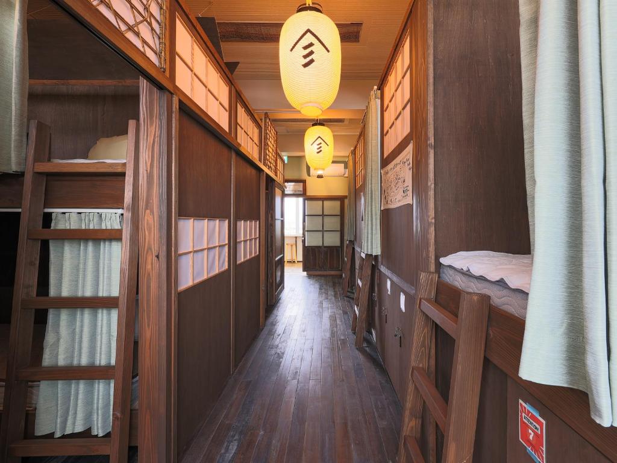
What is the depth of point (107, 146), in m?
1.615
